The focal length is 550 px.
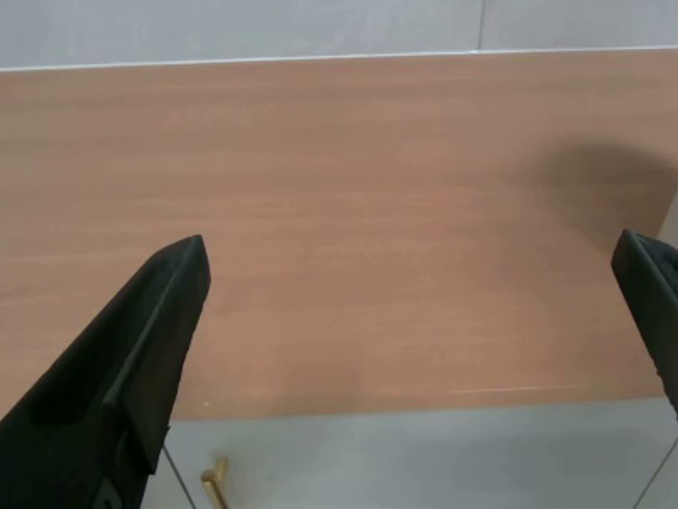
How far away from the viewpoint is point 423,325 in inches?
15.20

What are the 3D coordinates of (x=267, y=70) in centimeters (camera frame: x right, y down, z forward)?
(-9.8, -26.1, 78.9)

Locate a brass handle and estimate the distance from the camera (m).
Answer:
[227,508], 0.427 m

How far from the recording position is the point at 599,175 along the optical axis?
53.4 cm

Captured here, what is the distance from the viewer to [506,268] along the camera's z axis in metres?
0.431

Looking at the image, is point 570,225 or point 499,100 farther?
point 499,100

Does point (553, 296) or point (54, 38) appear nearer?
point (553, 296)

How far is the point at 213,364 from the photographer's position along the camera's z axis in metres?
0.368

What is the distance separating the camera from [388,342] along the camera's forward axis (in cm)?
37.6

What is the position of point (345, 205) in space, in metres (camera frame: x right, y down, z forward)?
(0.008, -0.046, 0.509)

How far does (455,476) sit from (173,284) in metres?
0.378

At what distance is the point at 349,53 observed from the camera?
0.819 m

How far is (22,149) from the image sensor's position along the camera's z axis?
62.5cm

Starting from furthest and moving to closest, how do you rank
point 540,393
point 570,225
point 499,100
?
point 499,100 > point 570,225 > point 540,393

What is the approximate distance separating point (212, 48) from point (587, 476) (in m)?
0.723

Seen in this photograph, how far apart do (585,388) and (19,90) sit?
783mm

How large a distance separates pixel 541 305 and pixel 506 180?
0.179 metres

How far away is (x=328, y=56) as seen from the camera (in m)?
0.820
